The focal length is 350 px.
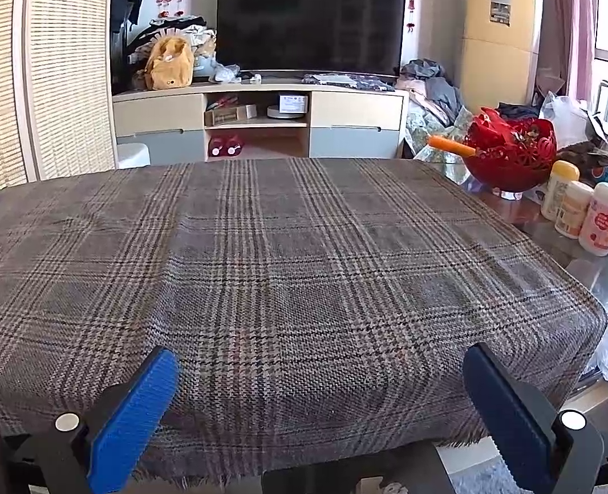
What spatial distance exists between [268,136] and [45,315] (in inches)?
65.63

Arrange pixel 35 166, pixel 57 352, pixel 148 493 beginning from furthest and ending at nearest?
pixel 35 166 → pixel 148 493 → pixel 57 352

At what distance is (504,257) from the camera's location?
0.378 meters

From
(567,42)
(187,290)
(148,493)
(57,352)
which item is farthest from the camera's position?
(567,42)

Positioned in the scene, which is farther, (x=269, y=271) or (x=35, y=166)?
(x=35, y=166)

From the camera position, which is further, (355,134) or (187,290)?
(355,134)

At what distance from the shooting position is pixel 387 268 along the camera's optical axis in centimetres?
35.5

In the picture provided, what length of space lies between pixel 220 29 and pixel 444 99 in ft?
4.278

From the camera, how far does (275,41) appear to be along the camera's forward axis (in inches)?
67.08

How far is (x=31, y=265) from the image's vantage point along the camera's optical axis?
0.335m

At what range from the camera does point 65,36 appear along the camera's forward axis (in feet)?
2.283

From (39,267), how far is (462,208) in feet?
1.942

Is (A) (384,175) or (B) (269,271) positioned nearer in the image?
(B) (269,271)

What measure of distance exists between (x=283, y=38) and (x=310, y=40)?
15.1 centimetres

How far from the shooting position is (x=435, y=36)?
1.879 metres

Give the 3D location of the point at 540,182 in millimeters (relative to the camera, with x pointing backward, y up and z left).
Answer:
(-547, 123, -446)

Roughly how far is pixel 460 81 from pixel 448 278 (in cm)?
191.1

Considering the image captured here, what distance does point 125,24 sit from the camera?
1525 mm

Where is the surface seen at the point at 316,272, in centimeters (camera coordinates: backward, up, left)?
(-34.7, -2.6, -1.2)

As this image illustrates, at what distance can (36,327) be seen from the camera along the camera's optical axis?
252 millimetres

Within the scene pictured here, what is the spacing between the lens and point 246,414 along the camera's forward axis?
222 millimetres

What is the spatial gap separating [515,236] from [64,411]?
1.775ft

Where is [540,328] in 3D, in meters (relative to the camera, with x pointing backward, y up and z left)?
(-0.269, -0.076, -0.221)
